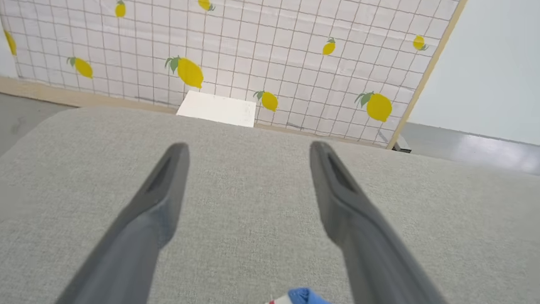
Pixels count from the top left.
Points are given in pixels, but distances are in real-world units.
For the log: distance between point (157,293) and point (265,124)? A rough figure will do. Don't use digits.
Eighty-one centimetres
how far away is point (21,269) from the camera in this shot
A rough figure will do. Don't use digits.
Twenty-three centimetres
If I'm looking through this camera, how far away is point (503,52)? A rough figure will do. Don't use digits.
One hundred six centimetres
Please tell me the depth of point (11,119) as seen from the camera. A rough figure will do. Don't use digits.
Ninety centimetres
